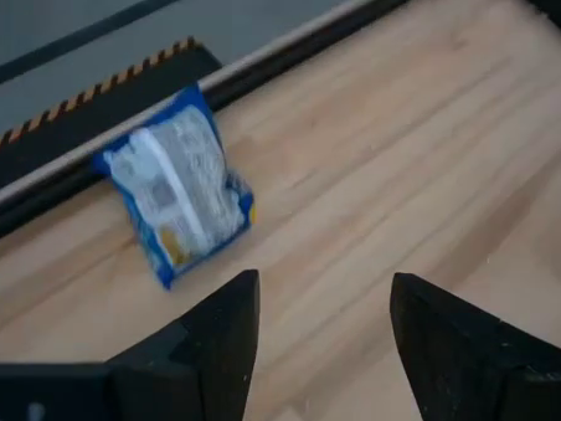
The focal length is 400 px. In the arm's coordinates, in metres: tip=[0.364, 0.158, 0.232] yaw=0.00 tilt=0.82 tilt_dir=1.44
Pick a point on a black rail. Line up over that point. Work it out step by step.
Black rail: pixel (19, 188)
Going straight down, the gripper lands at: (266, 377)
Error right in the picture ~ -0.212 m
Error up in the picture ~ 0.140 m
Picture right, in the arm's axes = (cos(yaw), sin(yaw)) = (cos(0.00), sin(0.00)) = (1.000, 0.000)
Picture up, in the arm's axes = (-sin(yaw), cos(yaw)) = (0.000, 1.000)
Move = error right * picture right + error up * picture up = -0.212 * (1.000, 0.000) + 0.140 * (0.000, 1.000) = (-0.212, 0.140) m
Target = tip + move = (0.364, 0.158) + (-0.212, 0.140) = (0.152, 0.298) m
Length of the move = sqrt((-0.212)**2 + 0.140**2) = 0.254 m
Lined up before moving (within 0.02 m)? 0.254 >= 0.02, so no
